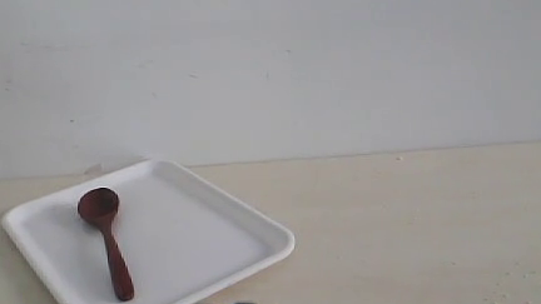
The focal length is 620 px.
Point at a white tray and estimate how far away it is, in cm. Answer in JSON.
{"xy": [189, 240], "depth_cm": 55.5}
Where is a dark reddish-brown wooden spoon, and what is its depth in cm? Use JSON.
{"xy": [98, 207], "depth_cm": 60.6}
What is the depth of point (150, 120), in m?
0.680
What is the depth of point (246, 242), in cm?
54.4
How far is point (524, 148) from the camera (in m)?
0.664
